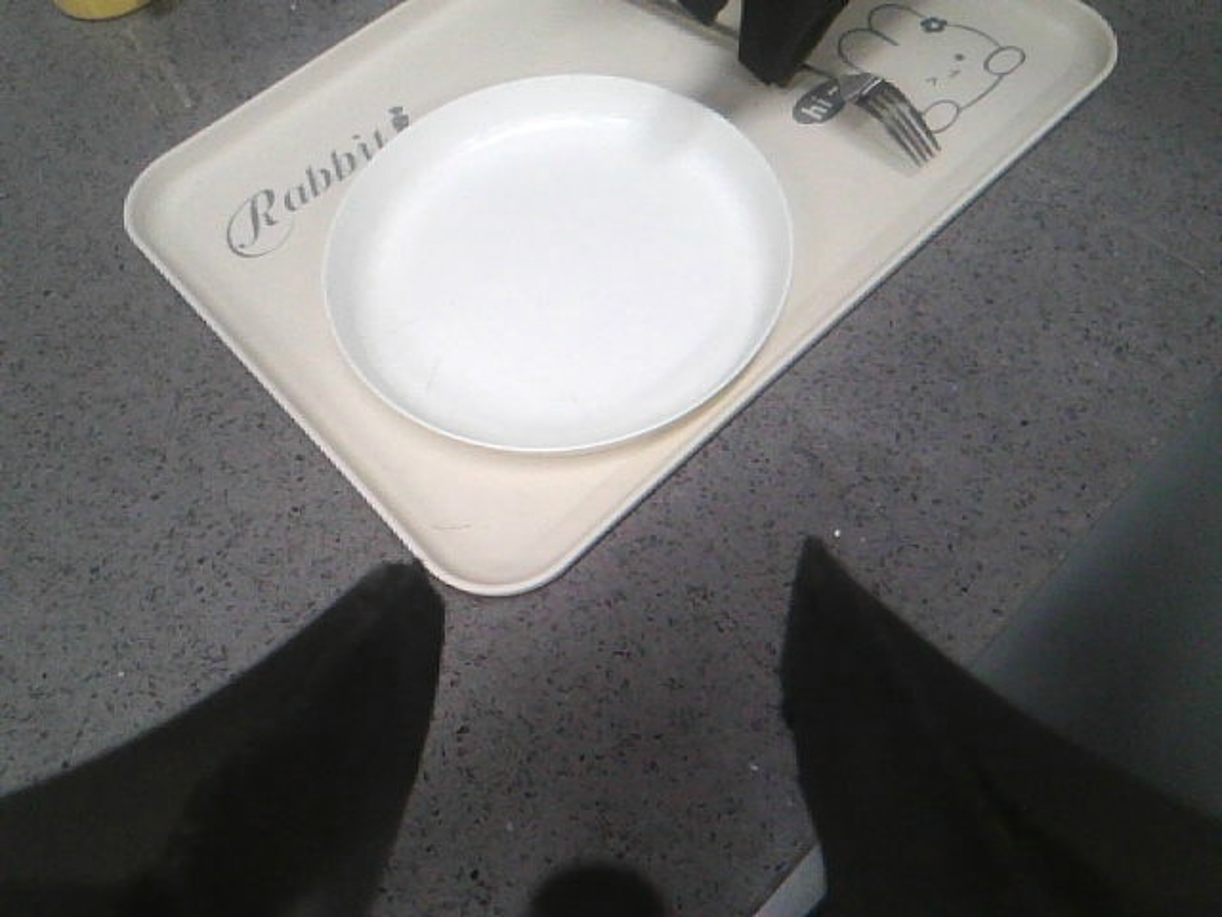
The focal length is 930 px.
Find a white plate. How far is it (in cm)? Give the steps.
Pixel: (558, 262)
Endpoints: (325, 262), (789, 262)
Size in pixels = 789 - 325 = 464 px
Actual size: about 18.3 cm
Distance from the camera = focal length * actual size / size in pixels = 930 * 18.3 / 464 = 36.7 cm
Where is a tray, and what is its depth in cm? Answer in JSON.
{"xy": [231, 214], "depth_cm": 41.2}
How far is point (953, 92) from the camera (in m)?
0.42
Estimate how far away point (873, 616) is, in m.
0.10
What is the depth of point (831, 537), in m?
0.32
